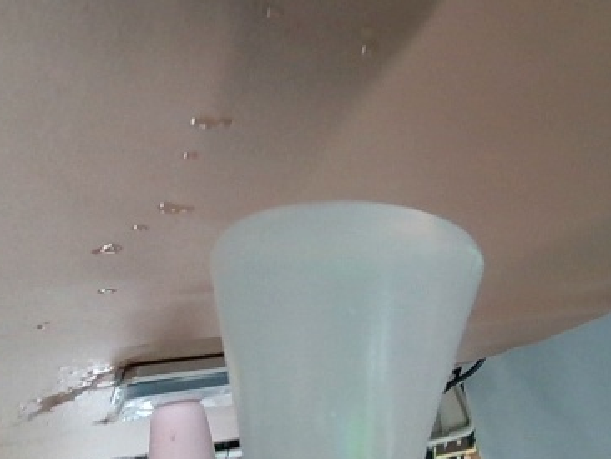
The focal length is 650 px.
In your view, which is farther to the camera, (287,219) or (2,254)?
(2,254)

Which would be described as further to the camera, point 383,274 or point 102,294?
point 102,294

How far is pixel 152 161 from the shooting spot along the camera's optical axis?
29.7 cm

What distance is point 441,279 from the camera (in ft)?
0.526

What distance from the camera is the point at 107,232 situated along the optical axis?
364mm

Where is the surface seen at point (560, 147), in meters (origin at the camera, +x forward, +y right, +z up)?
(0.348, 0.142, 0.046)

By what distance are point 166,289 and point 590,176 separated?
11.90 inches

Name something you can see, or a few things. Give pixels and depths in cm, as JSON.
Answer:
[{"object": "cup", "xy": [181, 444], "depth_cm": 68.6}]

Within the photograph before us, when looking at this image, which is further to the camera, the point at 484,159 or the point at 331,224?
the point at 484,159

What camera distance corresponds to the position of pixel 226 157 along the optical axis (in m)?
0.305

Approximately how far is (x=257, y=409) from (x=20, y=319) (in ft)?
1.241

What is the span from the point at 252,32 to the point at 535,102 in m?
0.145

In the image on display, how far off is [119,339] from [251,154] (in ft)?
1.136

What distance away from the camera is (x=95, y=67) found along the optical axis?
0.231 meters

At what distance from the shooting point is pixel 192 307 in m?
0.532

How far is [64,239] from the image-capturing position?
0.365m

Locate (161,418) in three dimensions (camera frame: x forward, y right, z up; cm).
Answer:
(70.5, -15.3, -20.3)

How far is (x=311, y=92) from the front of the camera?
26.4cm
